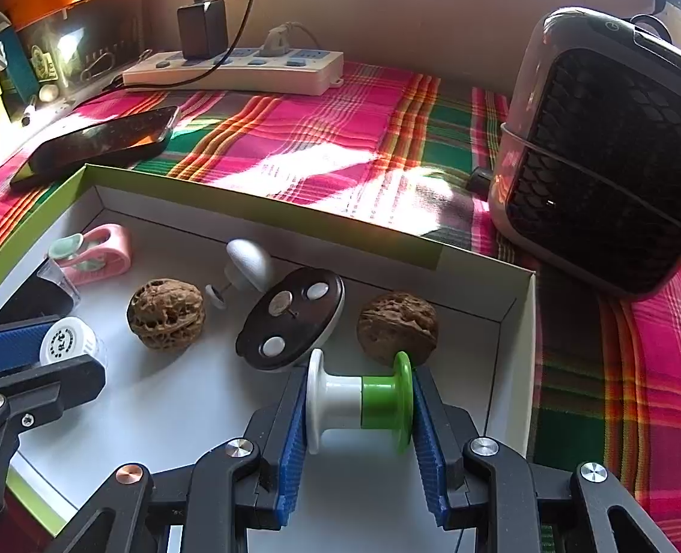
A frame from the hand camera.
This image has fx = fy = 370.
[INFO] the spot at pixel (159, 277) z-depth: 165 millimeters
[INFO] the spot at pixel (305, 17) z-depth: 386 millimeters
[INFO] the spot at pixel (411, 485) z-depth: 110 millimeters
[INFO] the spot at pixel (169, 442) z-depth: 116 millimeters
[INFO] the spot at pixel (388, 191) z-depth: 211 millimeters
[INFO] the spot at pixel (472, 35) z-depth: 334 millimeters
